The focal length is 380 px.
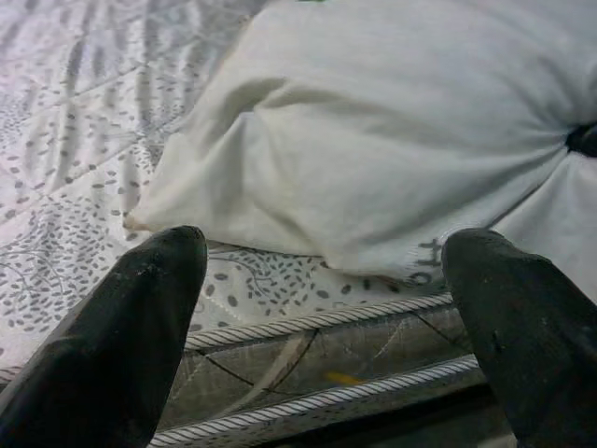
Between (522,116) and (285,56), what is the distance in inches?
5.80

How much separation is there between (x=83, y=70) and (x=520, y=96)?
1.384 feet

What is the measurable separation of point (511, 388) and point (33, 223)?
0.314 metres

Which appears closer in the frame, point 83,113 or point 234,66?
point 234,66

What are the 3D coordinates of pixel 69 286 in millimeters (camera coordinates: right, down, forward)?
(-152, 41, 247)

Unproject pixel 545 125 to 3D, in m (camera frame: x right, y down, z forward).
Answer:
(0.147, -0.059, 0.228)

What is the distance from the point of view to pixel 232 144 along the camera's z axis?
10.17 inches

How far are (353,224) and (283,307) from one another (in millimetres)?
74

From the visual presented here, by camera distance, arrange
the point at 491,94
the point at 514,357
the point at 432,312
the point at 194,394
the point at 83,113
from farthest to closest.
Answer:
1. the point at 83,113
2. the point at 432,312
3. the point at 194,394
4. the point at 491,94
5. the point at 514,357

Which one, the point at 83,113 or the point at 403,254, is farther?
the point at 83,113

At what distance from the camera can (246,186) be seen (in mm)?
264

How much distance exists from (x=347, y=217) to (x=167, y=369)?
0.568ft

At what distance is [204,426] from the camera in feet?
0.841

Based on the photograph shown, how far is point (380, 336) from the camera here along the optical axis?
262 millimetres

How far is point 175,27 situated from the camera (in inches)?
19.65

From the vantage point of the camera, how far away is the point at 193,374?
23.4cm

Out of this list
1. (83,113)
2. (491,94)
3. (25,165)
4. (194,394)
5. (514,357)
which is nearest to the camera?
(514,357)

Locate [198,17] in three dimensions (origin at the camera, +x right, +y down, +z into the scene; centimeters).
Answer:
(-14.5, -28.9, 52.8)

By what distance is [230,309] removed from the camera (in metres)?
0.250

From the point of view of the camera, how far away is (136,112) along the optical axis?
37.2cm

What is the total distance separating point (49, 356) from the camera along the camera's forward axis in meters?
0.055

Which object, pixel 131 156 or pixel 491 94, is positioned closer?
pixel 491 94

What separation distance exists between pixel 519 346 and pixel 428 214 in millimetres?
167
